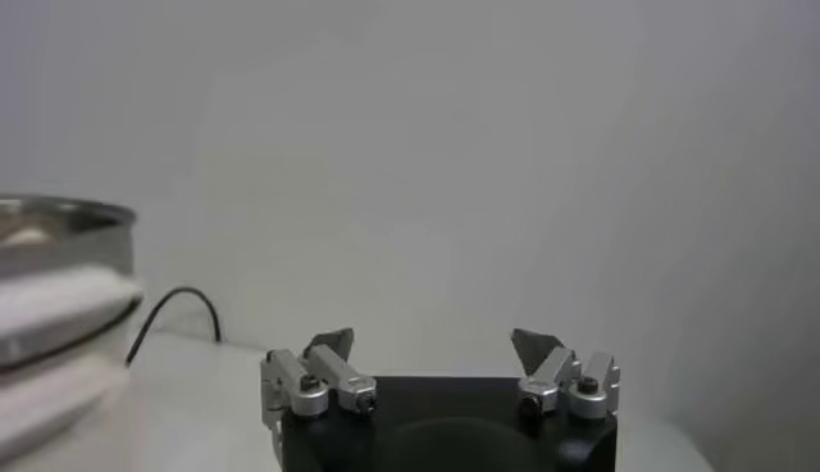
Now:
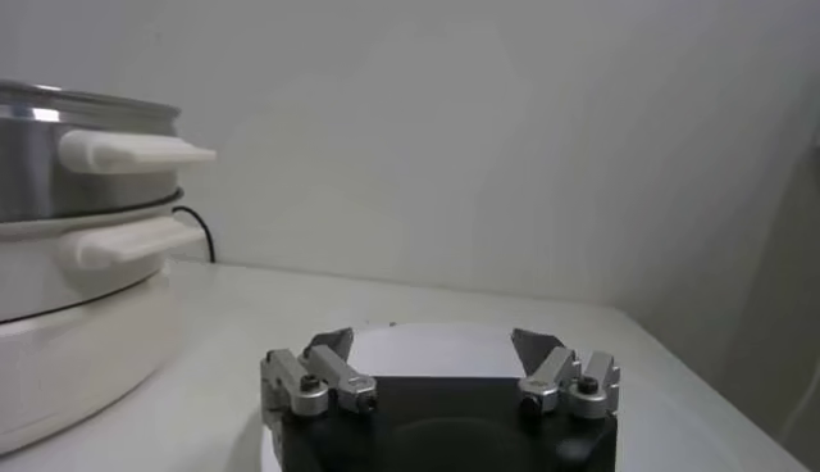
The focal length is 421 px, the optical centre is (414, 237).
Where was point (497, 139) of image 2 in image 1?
[523, 217]
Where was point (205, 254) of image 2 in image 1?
[210, 333]
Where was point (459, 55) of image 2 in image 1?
[477, 125]
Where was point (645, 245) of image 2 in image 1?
[713, 347]
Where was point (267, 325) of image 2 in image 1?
[242, 441]
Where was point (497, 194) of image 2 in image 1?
[524, 280]
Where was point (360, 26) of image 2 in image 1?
[368, 97]
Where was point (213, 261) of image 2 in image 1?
[218, 340]
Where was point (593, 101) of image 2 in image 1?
[640, 174]
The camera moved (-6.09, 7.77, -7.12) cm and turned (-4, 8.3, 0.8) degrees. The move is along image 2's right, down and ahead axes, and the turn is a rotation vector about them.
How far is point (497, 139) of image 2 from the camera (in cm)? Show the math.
Match in image 1: (523, 217)
Lens distortion: small
With the camera's turn undone = (523, 217) rotated by (4, -8.3, -0.8) degrees = (460, 187)
Disparity in y = 187 − 139 = 48 px
Pixels from centre = 187 − 237 = -50 px
Depth = (focal length × move down − pixels from centre × move ahead) / disparity = (421 × 7.77 − (-50) × (-7.12)) / 48 = (3271.17 − 356) / 48 = 2915.17 / 48 = 60.7 cm
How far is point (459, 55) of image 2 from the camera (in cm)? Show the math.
Match in image 1: (477, 125)
Lens distortion: small
With the camera's turn undone = (477, 125) rotated by (4, -8.3, -0.8) degrees = (414, 94)
Disparity in x = 414 − 459 = -45 px
Pixels from centre = 414 − 414 = 0 px
Depth = (focal length × move right − pixels from centre × move ahead) / disparity = (421 × (-6.09) − 0 × (-7.12)) / (-45) = (-2563.89 − 0) / (-45) = -2563.89 / (-45) = 57.0 cm
